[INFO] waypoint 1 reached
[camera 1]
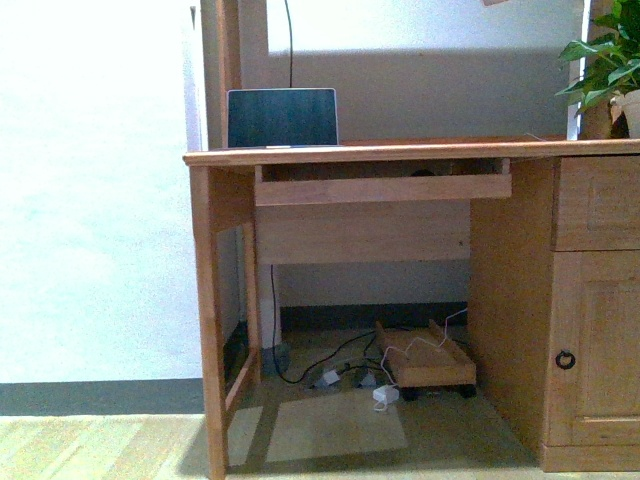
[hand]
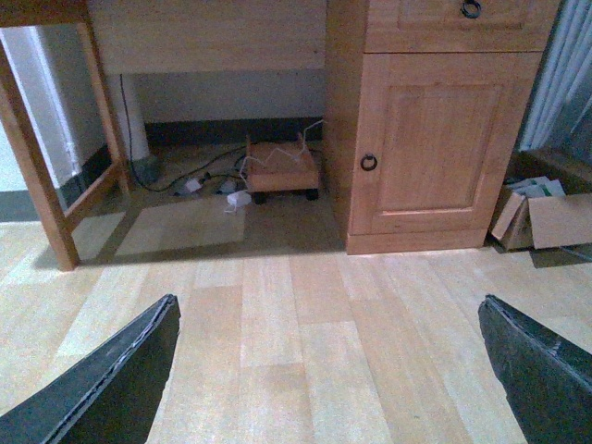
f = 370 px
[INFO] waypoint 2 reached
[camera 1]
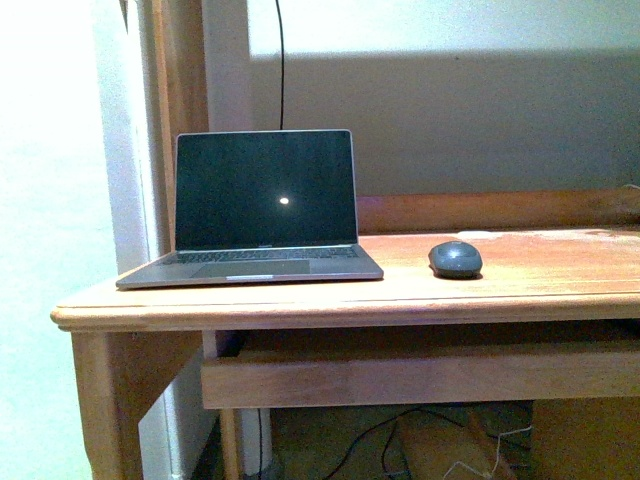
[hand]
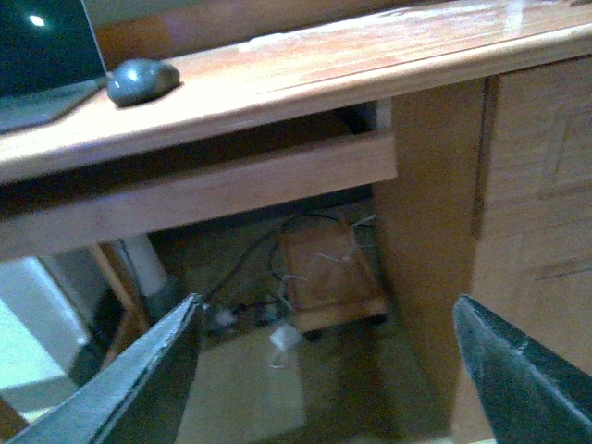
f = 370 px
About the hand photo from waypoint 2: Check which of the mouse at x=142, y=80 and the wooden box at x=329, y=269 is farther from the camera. the wooden box
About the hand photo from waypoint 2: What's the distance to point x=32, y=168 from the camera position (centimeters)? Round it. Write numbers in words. thirty-two centimetres
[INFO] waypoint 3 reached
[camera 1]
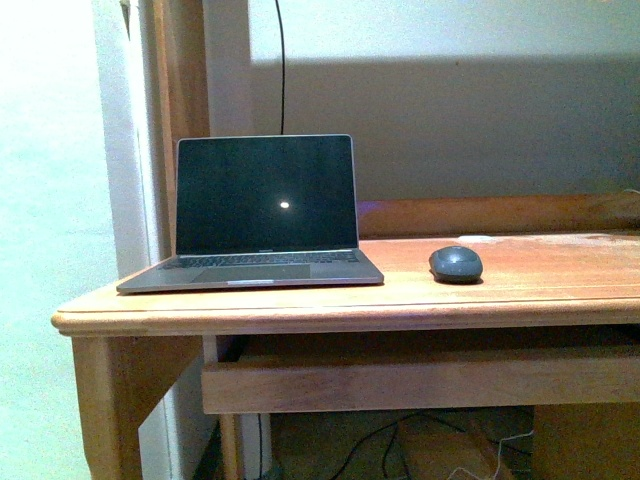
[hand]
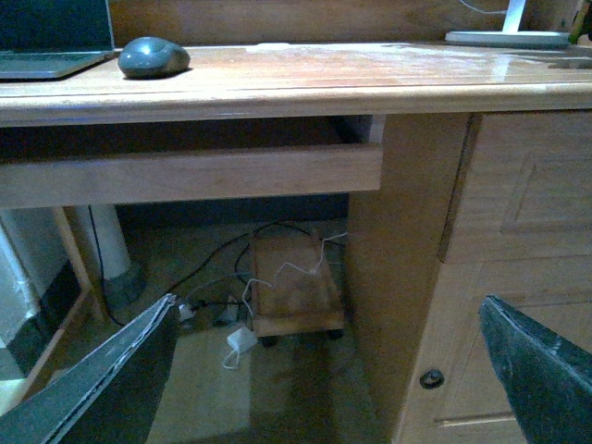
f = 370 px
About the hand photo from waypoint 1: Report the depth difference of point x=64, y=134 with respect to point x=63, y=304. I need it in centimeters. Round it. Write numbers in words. twenty-two centimetres
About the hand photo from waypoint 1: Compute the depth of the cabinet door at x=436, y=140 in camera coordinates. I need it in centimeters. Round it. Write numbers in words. ninety-one centimetres
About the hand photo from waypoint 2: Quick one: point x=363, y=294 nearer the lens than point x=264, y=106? no
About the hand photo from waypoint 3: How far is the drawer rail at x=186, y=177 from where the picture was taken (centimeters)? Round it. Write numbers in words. thirty-six centimetres
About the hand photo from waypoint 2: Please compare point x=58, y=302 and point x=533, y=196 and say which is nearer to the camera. point x=533, y=196
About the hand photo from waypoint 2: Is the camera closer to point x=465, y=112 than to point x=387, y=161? no
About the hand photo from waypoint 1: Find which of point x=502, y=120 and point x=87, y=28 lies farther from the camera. point x=87, y=28
